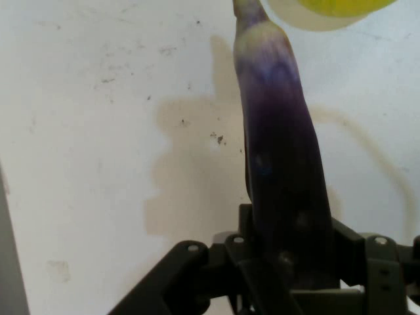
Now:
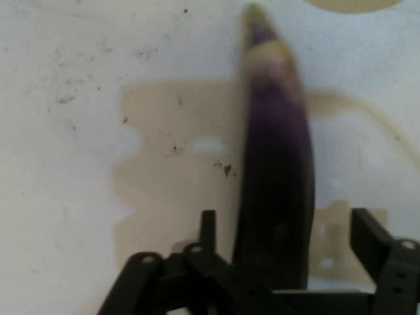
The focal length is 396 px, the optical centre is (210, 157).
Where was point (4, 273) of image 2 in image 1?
[50, 207]
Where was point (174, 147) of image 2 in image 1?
[182, 121]
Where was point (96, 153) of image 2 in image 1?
[126, 121]
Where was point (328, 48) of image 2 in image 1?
[297, 55]
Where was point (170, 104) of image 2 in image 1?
[182, 89]
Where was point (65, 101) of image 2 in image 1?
[107, 81]
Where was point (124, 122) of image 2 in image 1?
[148, 99]
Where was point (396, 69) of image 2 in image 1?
[345, 74]
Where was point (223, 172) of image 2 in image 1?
[217, 141]
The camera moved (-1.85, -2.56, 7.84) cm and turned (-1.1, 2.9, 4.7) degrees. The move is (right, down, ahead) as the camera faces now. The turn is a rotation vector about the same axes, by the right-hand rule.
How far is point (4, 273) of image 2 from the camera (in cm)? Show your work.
Same point in image 1: (50, 207)
Lens distortion: small
Without the rotation = (50, 207) rotated by (1.1, -2.9, -4.7) degrees = (31, 214)
Shift in y = 214 - 273 = -59 px
Pixels from centre = 214 - 157 = 57 px
Depth = (focal length * move down - pixels from centre * move ahead) / shift = (396 * (-2.56) - 57 * 7.84) / (-59) = (-1013.76 - 446.88) / (-59) = -1460.64 / (-59) = 24.8 cm
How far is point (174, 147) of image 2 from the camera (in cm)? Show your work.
Same point in image 1: (182, 121)
Lens distortion: small
Without the rotation = (182, 121) rotated by (1.1, -2.9, -4.7) degrees = (159, 116)
Shift in y = 116 - 147 = -31 px
Pixels from centre = 116 - 157 = -41 px
Depth = (focal length * move down - pixels from centre * move ahead) / shift = (396 * (-2.56) - (-41) * 7.84) / (-31) = (-1013.76 - (-321.44)) / (-31) = -692.32 / (-31) = 22.3 cm
